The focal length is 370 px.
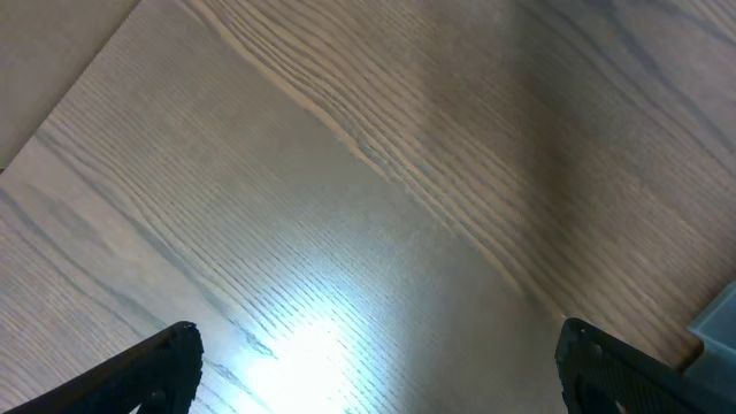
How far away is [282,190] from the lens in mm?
349

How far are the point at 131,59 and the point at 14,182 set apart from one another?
17.0cm

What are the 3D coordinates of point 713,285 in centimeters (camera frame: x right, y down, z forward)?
(30.0, 6.8, 32.4)

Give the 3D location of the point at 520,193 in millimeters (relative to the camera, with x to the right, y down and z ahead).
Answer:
(134, -13, 335)

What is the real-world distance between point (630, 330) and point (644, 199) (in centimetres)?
11.7

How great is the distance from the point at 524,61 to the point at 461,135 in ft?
0.287

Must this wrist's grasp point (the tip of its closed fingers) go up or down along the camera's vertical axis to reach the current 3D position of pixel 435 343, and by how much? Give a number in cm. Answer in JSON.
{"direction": "down", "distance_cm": 8.9}

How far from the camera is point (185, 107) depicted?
1.166ft

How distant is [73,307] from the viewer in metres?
0.362

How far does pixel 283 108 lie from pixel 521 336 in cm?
30.1

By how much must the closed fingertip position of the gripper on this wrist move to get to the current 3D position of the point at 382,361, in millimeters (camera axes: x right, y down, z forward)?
(11, 107, 246)

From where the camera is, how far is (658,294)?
12.87 inches

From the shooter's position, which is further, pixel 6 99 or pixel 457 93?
pixel 6 99

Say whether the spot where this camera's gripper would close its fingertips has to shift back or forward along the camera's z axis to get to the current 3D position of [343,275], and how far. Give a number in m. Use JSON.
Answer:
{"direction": "forward", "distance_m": 0.249}

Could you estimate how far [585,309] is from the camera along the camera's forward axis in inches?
13.02

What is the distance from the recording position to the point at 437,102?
0.340 meters

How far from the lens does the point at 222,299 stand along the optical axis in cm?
35.2

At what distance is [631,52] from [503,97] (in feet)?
0.395

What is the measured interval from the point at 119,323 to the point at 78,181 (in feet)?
0.475

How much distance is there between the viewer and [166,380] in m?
0.084

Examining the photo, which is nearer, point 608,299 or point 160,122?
point 608,299

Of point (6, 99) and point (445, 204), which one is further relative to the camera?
point (6, 99)

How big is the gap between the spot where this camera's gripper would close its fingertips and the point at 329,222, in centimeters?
25.4

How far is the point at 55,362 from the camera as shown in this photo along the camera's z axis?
0.362 m

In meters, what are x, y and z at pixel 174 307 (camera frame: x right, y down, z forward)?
(-0.189, 0.095, 0.355)
